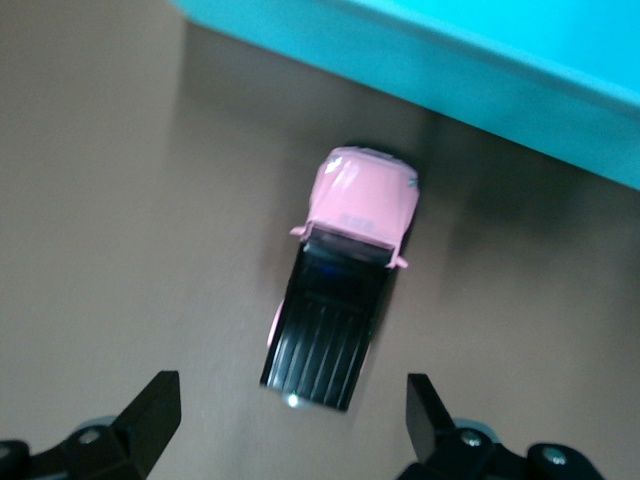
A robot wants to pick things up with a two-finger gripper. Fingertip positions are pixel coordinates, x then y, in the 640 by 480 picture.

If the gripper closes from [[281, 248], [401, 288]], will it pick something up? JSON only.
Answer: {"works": true}

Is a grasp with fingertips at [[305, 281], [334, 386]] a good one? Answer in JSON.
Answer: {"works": false, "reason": "finger_hits_object"}

